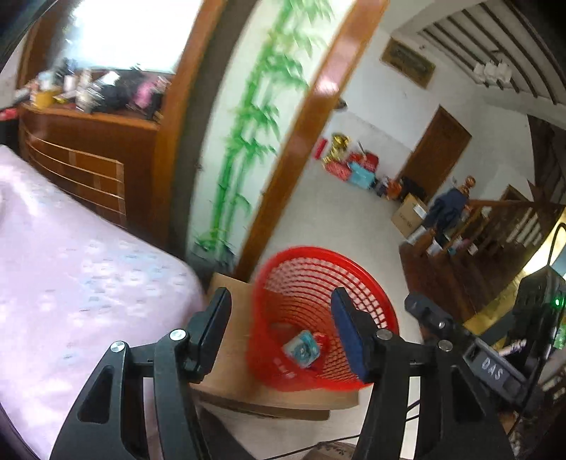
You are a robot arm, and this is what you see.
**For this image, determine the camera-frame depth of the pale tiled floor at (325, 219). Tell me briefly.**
Approximately 2.180 m.

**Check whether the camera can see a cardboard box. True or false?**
true

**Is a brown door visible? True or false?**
true

